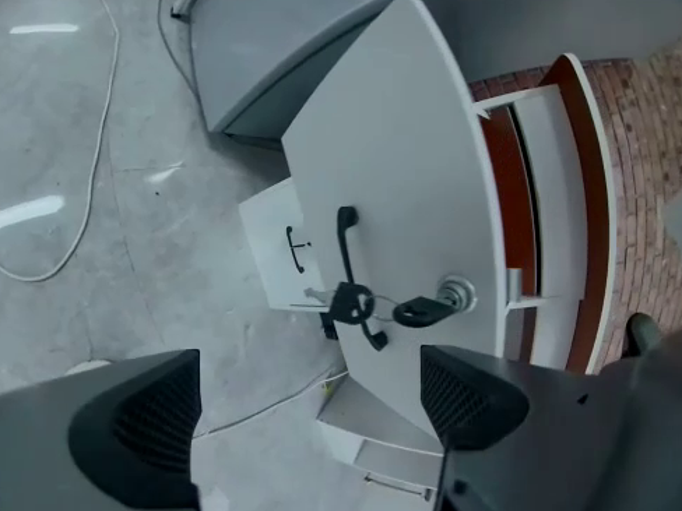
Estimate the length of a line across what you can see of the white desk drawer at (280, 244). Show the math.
Real span ≈ 35.2 cm
Edge pixels: (264, 191), (300, 309)
Span in the image = √((300 - 264)² + (309 - 191)²) = 123 px
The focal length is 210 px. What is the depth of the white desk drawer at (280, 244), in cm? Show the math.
Distance from the camera = focal length · real span / span in the image = 210 · 35.2 / 123 = 60.1 cm
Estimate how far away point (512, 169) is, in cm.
24.9
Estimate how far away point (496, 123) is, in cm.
24.2
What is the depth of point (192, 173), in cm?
53.0
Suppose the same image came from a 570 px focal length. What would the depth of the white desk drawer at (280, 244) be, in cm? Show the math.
Distance from the camera = focal length · real span / span in the image = 570 · 35.2 / 123 = 163.1 cm
